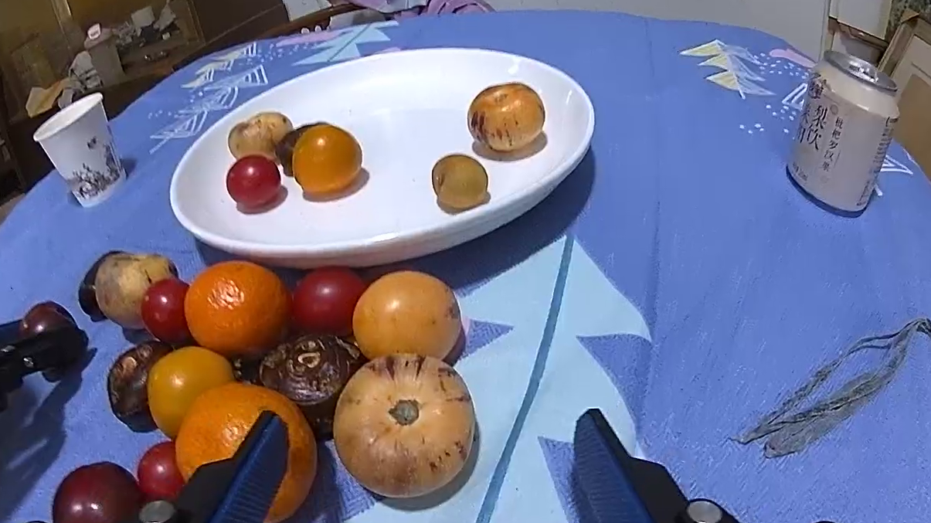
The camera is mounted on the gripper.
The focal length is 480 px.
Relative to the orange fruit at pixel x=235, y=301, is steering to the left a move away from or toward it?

toward

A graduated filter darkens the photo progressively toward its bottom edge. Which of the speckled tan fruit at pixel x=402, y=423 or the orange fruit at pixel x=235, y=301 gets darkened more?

the speckled tan fruit

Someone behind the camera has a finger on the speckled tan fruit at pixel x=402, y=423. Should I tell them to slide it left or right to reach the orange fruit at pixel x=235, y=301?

left

